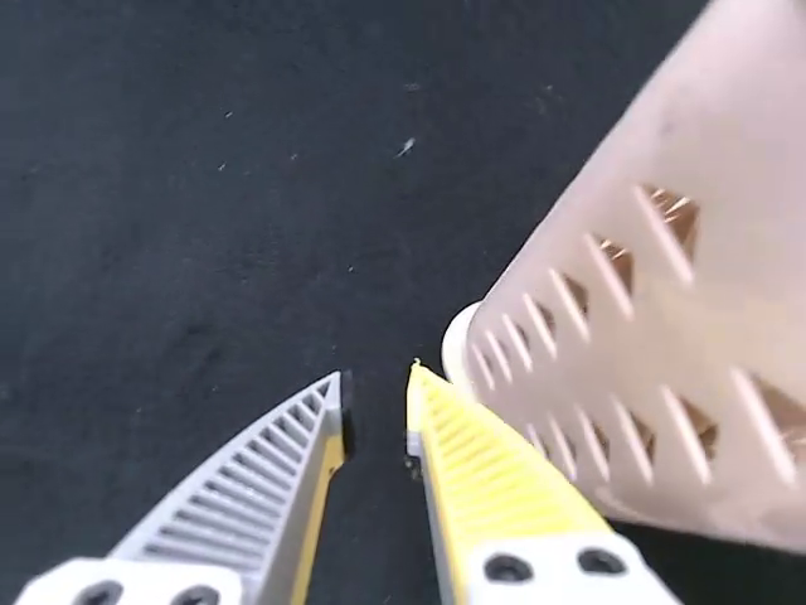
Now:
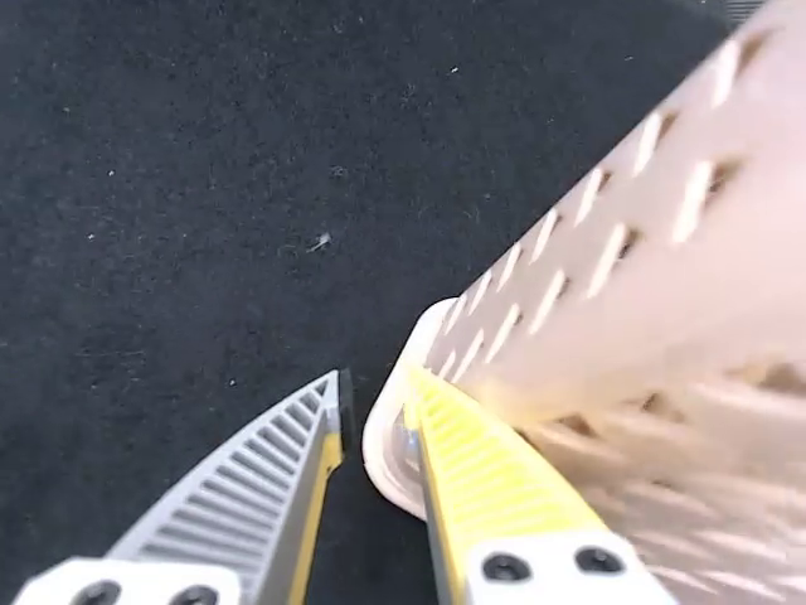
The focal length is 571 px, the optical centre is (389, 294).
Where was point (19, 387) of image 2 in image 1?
[196, 284]
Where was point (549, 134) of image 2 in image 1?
[622, 22]
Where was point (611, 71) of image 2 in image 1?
out of view
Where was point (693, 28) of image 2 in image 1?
out of view
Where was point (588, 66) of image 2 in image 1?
out of view
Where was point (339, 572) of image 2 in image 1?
hidden
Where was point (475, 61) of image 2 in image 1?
out of view
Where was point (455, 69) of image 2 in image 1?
out of view
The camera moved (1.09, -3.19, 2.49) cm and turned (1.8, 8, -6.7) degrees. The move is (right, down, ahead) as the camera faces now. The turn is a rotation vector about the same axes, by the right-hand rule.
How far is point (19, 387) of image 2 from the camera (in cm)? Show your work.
In image 1: (196, 284)
Lens distortion: small
Without the rotation = (196, 284) rotated by (-1.8, -8, 6.7) degrees = (104, 273)
Disparity in y = 273 - 387 = -114 px
Pixels from centre = 273 - 294 = -21 px
Depth = (focal length · move down - pixels from centre · move ahead) / disparity = (571 · (-3.19) - (-21) · 2.49) / (-114) = (-1821.49 - (-52.29)) / (-114) = -1769.2 / (-114) = 15.5 cm
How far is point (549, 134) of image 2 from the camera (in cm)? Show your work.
In image 1: (622, 22)
Lens distortion: small
Without the rotation = (622, 22) rotated by (-1.8, -8, 6.7) degrees = (558, 79)
Disparity in y = 79 - 134 = -55 px
Pixels from centre = 79 - 294 = -215 px
Depth = (focal length · move down - pixels from centre · move ahead) / disparity = (571 · (-3.19) - (-215) · 2.49) / (-55) = (-1821.49 - (-535.35)) / (-55) = -1286.14 / (-55) = 23.4 cm
